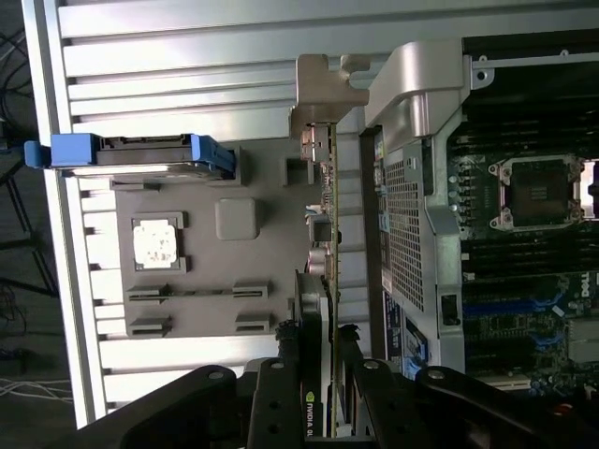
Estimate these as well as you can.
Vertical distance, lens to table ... 16 inches
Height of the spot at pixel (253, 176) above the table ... 0 inches
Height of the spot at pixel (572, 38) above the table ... 6 inches
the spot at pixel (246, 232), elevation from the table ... 6 inches
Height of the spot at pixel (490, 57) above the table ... 6 inches
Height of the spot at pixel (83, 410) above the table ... 0 inches
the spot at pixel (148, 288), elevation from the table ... 1 inch
